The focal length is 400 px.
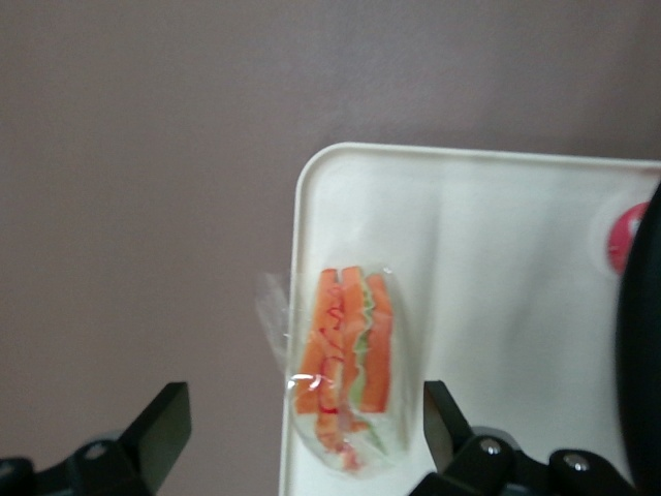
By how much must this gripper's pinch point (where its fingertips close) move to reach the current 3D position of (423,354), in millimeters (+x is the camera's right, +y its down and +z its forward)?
(71, 20, 119)

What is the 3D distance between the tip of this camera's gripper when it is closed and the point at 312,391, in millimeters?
39

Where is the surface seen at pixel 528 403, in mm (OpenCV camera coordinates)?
(130, 104, 266)

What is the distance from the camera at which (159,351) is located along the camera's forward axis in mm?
317

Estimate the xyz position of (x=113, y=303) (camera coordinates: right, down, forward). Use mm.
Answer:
(-179, 44, 318)

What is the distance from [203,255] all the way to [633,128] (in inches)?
11.43

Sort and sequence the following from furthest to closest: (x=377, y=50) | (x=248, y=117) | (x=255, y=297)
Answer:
(x=255, y=297), (x=248, y=117), (x=377, y=50)

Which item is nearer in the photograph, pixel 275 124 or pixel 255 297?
pixel 275 124

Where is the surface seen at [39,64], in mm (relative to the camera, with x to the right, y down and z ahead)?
(-222, -138, 296)

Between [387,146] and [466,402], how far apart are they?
182 millimetres

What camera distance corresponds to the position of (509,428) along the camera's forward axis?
0.890 ft

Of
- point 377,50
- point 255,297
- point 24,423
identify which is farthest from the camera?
point 24,423

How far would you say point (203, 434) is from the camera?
0.322 meters

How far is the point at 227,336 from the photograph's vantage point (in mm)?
303

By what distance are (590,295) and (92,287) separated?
36.4 cm

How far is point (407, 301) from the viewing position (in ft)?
0.886

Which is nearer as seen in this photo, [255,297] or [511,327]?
[511,327]

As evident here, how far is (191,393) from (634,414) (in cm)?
31.1

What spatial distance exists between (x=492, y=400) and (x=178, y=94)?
0.305 metres

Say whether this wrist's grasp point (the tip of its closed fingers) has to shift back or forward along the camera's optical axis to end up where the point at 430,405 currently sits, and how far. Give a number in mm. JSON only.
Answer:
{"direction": "back", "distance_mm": 29}

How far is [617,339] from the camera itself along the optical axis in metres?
0.247

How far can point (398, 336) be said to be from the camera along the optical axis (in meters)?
0.275

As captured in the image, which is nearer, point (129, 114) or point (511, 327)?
point (511, 327)

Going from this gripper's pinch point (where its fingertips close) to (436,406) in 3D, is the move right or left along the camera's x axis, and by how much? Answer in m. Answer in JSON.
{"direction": "right", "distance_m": 0.040}

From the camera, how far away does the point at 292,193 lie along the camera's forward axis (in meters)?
0.276

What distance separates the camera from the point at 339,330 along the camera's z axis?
22.3 cm

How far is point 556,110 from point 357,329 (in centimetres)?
17.6
